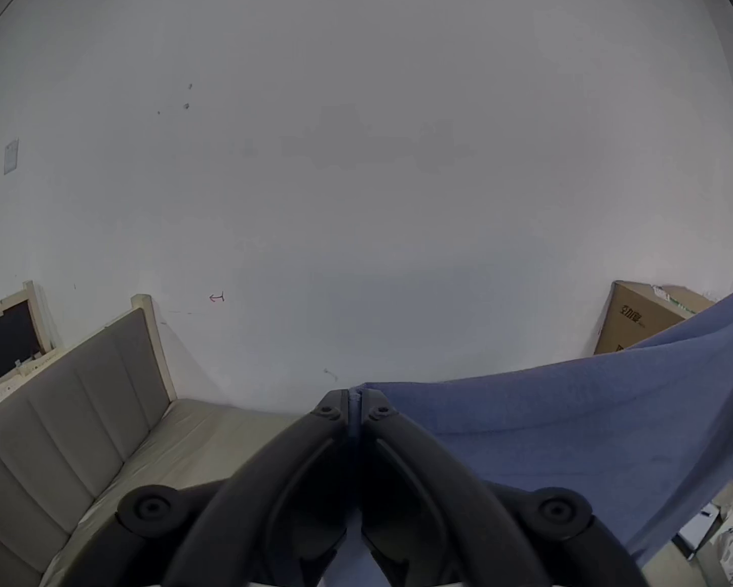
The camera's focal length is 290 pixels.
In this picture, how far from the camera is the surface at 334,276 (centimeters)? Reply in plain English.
The surface at 334,276 has a depth from the camera of 73.1 cm.
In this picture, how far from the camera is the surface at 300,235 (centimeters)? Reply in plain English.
The surface at 300,235 has a depth from the camera of 69.4 cm.
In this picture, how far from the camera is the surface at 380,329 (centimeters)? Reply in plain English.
The surface at 380,329 has a depth from the camera of 78.2 cm.
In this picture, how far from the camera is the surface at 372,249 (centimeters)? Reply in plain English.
The surface at 372,249 has a depth from the camera of 70.7 cm.
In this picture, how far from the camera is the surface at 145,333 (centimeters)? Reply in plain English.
The surface at 145,333 has a depth from the camera of 71.8 cm.
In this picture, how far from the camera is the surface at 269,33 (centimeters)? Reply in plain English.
The surface at 269,33 has a depth from the camera of 50.6 cm.
